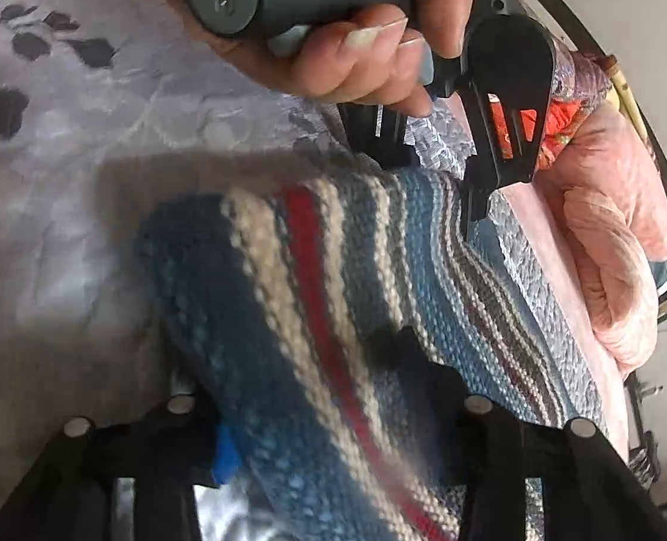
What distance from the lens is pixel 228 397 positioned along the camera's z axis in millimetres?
86

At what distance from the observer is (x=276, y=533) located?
92 millimetres

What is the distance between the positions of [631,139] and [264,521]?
3.644 feet

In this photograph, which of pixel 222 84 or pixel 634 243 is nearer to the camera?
pixel 222 84

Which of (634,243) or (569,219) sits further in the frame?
(569,219)

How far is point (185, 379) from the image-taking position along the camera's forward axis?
9.4 cm

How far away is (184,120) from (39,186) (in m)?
0.067

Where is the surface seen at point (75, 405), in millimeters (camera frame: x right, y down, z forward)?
(-65, 36, 70)

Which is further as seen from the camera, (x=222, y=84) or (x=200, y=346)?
(x=222, y=84)

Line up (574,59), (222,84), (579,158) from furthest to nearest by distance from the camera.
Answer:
(579,158)
(574,59)
(222,84)

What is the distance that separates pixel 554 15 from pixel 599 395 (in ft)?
5.387

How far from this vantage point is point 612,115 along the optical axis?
2.256 feet

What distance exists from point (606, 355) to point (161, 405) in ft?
3.372

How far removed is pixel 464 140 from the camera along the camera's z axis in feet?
1.488

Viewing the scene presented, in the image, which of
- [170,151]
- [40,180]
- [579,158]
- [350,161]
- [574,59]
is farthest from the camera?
[579,158]

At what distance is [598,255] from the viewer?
693 millimetres

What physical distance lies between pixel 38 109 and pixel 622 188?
1082mm

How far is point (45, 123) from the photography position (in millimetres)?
84

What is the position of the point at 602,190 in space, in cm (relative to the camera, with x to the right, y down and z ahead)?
(69.8, -19.4, 73.5)

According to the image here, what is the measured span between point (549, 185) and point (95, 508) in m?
1.062

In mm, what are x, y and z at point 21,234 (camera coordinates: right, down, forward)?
(-84, -8, 71)

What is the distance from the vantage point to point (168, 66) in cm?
13.2

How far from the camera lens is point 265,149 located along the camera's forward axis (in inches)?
6.13
